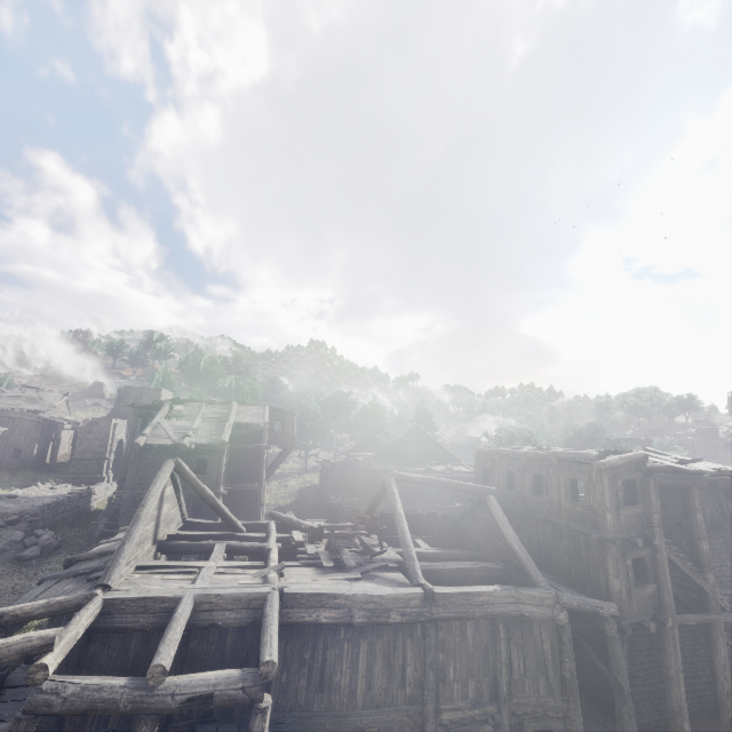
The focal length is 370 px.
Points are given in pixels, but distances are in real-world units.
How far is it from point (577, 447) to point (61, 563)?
169 ft

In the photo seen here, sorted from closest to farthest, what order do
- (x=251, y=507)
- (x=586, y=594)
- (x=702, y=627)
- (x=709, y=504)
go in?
(x=586, y=594), (x=702, y=627), (x=709, y=504), (x=251, y=507)

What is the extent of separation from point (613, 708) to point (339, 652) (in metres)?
12.9

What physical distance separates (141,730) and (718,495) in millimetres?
24613

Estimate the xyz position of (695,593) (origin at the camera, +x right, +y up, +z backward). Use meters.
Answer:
(15.04, -10.35, -16.69)

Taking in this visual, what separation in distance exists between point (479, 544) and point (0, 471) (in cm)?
4346

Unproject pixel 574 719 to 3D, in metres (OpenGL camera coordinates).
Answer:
(6.51, -11.04, -11.41)

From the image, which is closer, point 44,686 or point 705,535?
point 44,686

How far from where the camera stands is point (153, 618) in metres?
9.65

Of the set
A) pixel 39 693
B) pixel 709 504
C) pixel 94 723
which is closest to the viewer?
pixel 39 693

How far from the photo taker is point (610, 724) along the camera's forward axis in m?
14.6

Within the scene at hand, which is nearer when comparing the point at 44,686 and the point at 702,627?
the point at 44,686

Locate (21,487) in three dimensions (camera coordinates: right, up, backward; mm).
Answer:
(-28825, -10182, -30594)

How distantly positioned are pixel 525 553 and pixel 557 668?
11.2ft

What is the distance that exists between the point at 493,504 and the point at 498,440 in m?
21.0

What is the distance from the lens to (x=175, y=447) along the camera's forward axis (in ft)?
74.2

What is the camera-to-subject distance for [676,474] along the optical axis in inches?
597

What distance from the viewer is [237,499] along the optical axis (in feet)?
89.2

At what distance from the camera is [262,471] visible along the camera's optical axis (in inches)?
1024

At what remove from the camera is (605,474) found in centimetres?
1427

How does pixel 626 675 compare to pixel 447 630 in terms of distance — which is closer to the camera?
pixel 447 630

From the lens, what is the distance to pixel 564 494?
15.9 metres

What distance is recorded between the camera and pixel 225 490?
24.2 m
